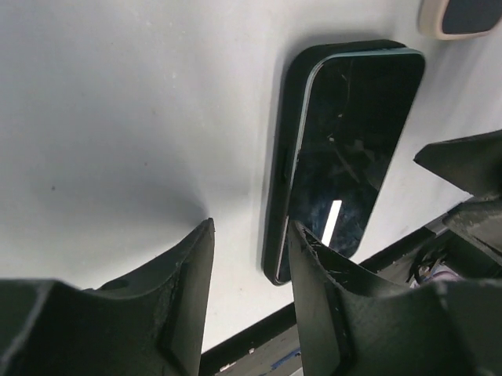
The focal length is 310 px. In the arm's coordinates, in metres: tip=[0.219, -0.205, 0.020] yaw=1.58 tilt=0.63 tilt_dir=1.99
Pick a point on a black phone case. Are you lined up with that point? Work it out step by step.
Black phone case: at (306, 62)
Where the gripper would land if lowered vertically: (233, 210)
Offset right in the picture ≈ 0.033 m
Offset up in the picture ≈ 0.071 m
Picture right, in the arm's axes = (cos(yaw), sin(yaw)) = (cos(1.58), sin(1.58)) = (-0.009, 1.000)
Picture up, in the arm's axes = (-sin(yaw), cos(yaw)) = (-1.000, -0.009)
Move = offset right * picture right + offset up * picture up = 0.033 * (-0.009, 1.000) + 0.071 * (-1.000, -0.009) = (-0.071, 0.032) m
Target = tip + move = (0.219, -0.205) + (-0.071, 0.032) = (0.148, -0.173) m
Distance to move = sqrt((-0.071)^2 + 0.032^2) = 0.078 m
Lined up (within 0.02 m)? 0.078 >= 0.02, so no
